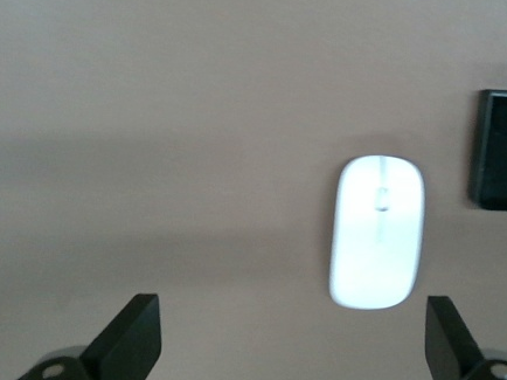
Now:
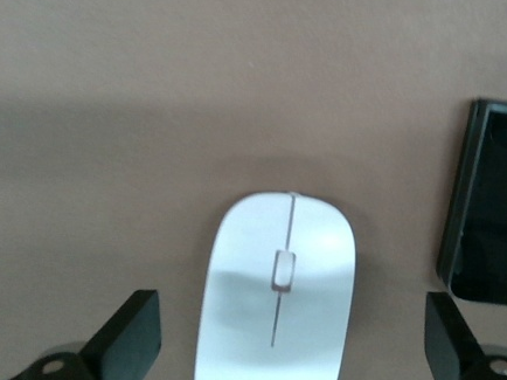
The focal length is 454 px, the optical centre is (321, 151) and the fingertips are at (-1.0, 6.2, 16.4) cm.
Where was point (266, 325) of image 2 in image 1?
[374, 232]
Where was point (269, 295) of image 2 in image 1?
[374, 214]
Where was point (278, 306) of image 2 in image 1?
[380, 220]
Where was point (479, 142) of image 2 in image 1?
[487, 115]
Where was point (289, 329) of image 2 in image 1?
[386, 234]
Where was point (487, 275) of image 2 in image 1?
[499, 193]
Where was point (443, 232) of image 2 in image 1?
[469, 171]
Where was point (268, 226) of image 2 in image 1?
[369, 174]
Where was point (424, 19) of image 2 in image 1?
[449, 46]
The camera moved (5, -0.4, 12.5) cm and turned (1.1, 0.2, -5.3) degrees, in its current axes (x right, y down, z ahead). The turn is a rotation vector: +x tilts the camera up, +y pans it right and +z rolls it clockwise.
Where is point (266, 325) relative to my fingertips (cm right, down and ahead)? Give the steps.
In image 1: (374, 232)
Lens distortion: small
Without the rotation = (374, 232) rotated by (-1.1, -0.2, 5.3) degrees = (364, 245)
Disparity in x = 364 − 266 = 98 px
Pixels from centre = 364 − 321 = 43 px
Depth = (focal length × move right − pixels from centre × move ahead) ÷ disparity = (454 × 5 − 43 × 12.5) ÷ 98 = (2270 − 537.5) ÷ 98 = 1732.5 ÷ 98 = 17.7 cm
Right of the camera = (x − centre x) × depth ÷ focal length = (266 − 321) × 17.7 ÷ 454 = -2.1 cm
Down from the camera = (y − centre y) × depth ÷ focal length = (325 − 151) × 17.7 ÷ 454 = 6.8 cm
Offset = (right, down, depth) − fingertips = (-2.1, 6.8, 17.7) − (-1.0, 6.2, 16.4) = (-1.1, 0.6, 1.3) cm
Would the fingertips close on that exact spot? maybe
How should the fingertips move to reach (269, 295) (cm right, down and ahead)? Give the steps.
In image 1: (374, 214)
Lens distortion: small
Without the rotation = (374, 214) rotated by (-1.1, -0.2, 5.3) degrees = (366, 227)
Disparity in x = 366 − 269 = 97 px
Pixels from centre = 366 − 321 = 45 px
Depth = (focal length × move right − pixels from centre × move ahead) ÷ disparity = (454 × 5 − 45 × 12.5) ÷ 97 = (2270 − 562.5) ÷ 97 = 1707.5 ÷ 97 = 17.6 cm
Right of the camera = (x − centre x) × depth ÷ focal length = (269 − 321) × 17.6 ÷ 454 = -2.0 cm
Down from the camera = (y − centre y) × depth ÷ focal length = (295 − 151) × 17.6 ÷ 454 = 5.6 cm
Offset = (right, down, depth) − fingertips = (-2.0, 5.6, 17.6) − (-1.0, 6.2, 16.4) = (-1.0, -0.6, 1.2) cm
Would the fingertips close on that exact spot? maybe
